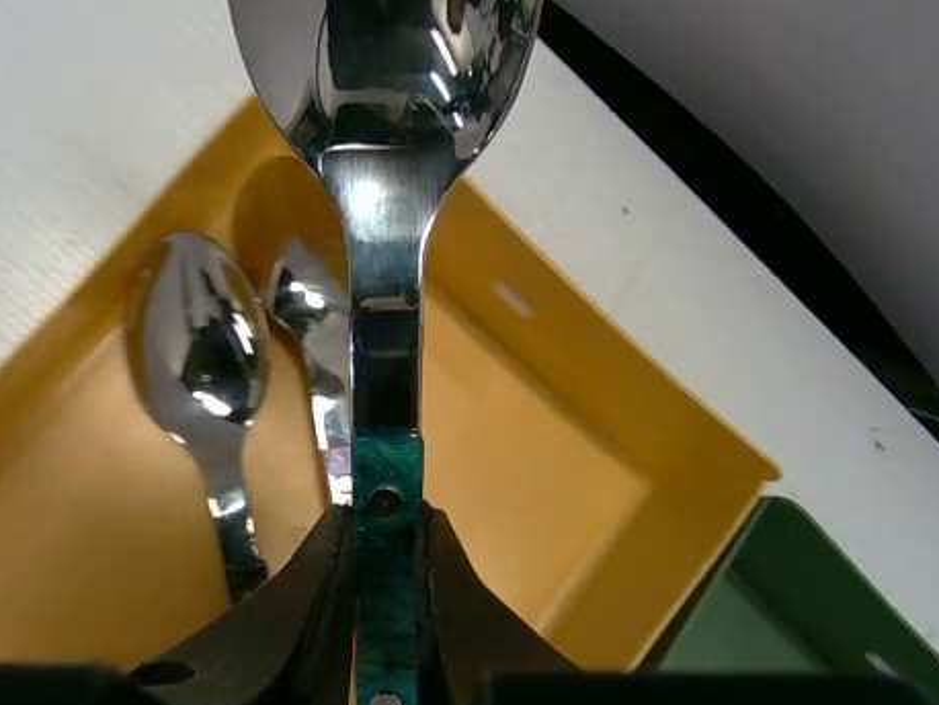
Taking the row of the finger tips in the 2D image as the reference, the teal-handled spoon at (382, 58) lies above it.
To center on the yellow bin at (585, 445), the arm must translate right.
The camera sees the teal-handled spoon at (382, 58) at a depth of 4 inches.
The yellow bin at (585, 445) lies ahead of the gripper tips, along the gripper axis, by 4 inches.
